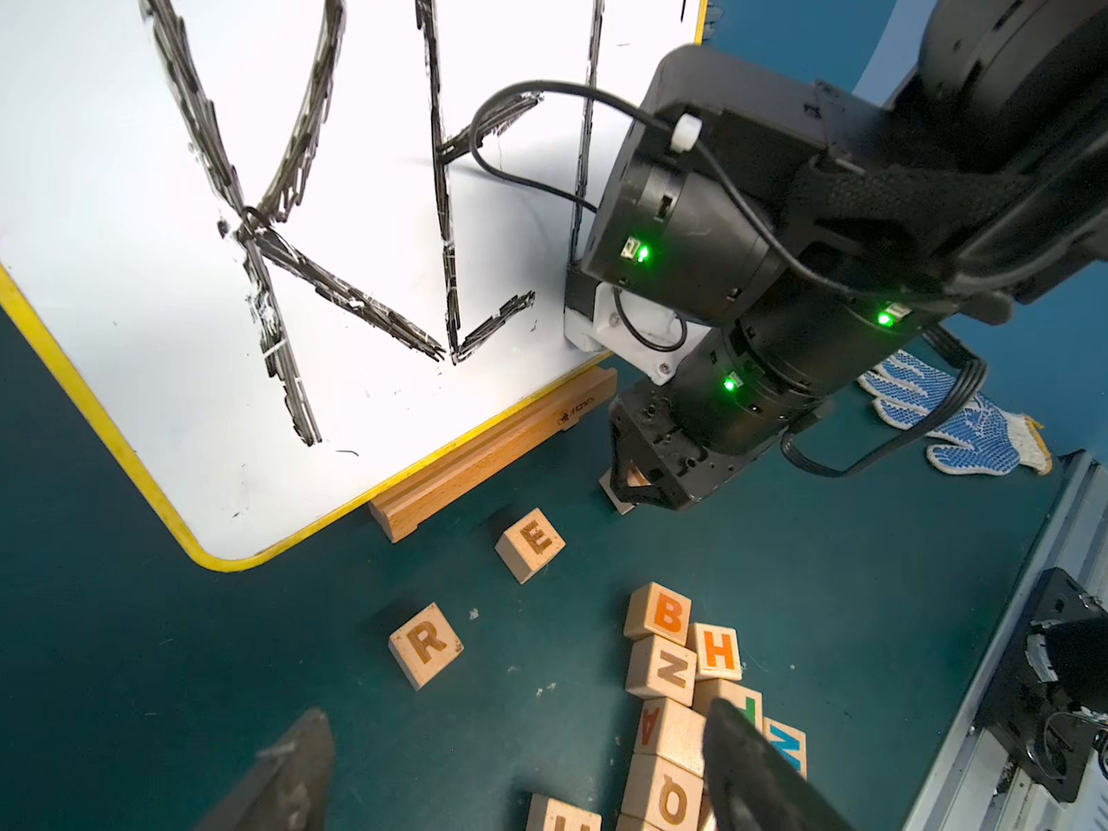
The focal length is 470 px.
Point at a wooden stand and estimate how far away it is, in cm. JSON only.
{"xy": [421, 495], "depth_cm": 26.1}
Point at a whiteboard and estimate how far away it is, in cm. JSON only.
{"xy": [22, 86], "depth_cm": 12.0}
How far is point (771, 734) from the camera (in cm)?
27.8
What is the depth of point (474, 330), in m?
0.249
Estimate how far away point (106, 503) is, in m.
0.266
